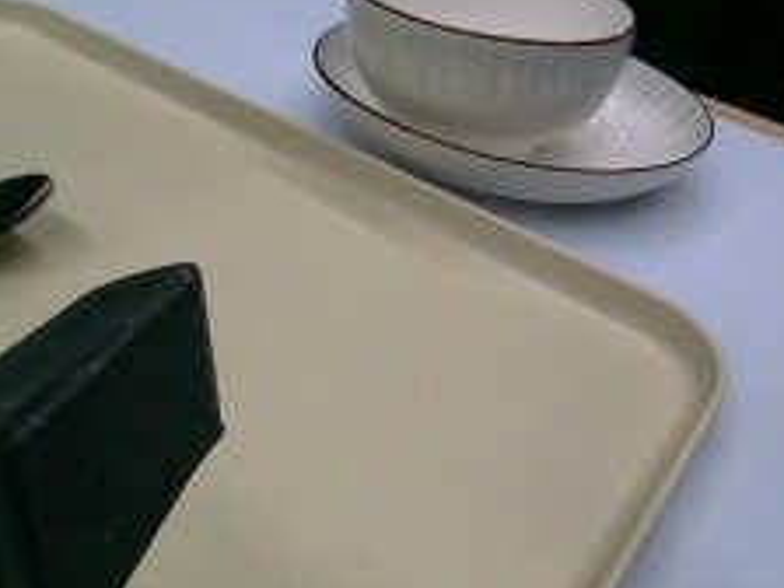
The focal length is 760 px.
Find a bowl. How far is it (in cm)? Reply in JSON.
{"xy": [491, 40], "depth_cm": 25.3}
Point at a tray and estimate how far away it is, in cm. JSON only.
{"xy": [470, 393], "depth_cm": 20.6}
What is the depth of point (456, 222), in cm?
26.6
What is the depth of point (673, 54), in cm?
166.2
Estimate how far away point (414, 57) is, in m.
0.264
